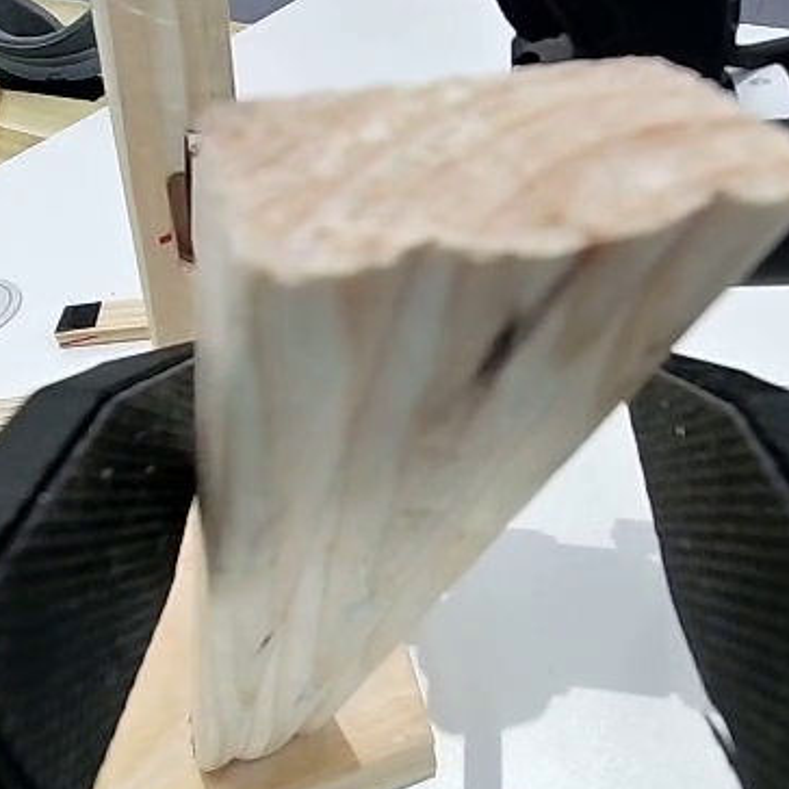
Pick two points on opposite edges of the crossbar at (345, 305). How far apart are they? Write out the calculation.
Real size ≈ 5.4 cm
Opposite edges: (193, 161), (540, 488)
Size in the image = √((540 − 193)² + (488 − 161)²) = 477 px
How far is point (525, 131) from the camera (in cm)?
6.5
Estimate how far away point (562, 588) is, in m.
0.254
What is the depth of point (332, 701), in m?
0.130
